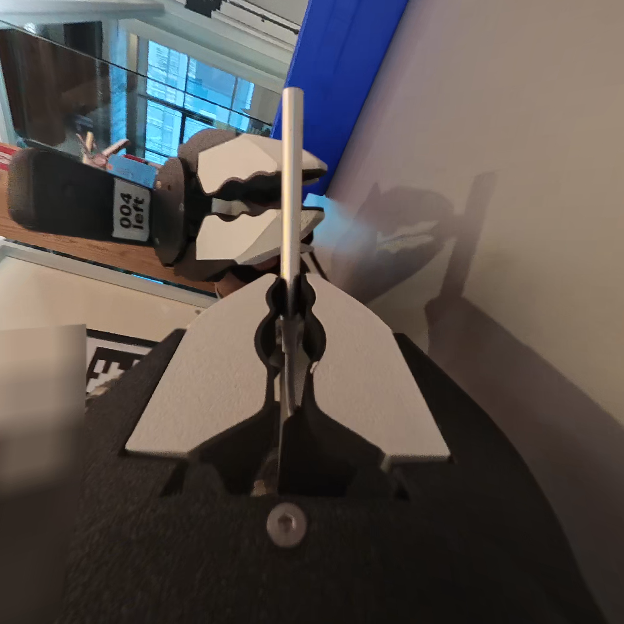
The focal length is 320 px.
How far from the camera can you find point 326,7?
346 mm

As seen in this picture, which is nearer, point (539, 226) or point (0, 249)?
point (539, 226)

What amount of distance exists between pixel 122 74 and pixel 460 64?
4994mm

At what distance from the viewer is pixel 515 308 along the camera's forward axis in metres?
0.137

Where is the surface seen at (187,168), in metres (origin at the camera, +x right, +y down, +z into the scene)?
(-0.082, -0.093, 0.200)

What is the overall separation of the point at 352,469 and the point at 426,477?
0.58 inches

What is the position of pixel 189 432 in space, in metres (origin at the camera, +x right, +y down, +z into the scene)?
(-0.026, 0.024, 0.066)

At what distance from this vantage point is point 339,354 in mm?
88

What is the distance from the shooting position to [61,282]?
2.143m

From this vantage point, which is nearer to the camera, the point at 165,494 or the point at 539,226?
the point at 165,494

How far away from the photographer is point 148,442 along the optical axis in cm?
6.3

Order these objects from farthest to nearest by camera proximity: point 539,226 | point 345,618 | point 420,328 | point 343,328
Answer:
point 420,328, point 539,226, point 343,328, point 345,618

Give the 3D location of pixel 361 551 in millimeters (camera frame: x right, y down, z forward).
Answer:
(7, 34, 48)

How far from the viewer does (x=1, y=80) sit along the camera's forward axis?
171.8cm

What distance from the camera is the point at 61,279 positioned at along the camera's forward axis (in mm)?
2158

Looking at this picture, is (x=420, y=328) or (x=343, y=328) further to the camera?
(x=420, y=328)

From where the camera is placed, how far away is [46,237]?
77.5 cm

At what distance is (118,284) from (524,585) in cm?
274.7

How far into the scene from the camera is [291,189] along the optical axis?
118 millimetres

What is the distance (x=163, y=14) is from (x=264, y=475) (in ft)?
17.144

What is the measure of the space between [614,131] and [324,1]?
0.369 m

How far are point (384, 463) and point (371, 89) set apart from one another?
469 millimetres

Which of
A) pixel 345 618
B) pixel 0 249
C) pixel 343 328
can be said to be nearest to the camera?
pixel 345 618
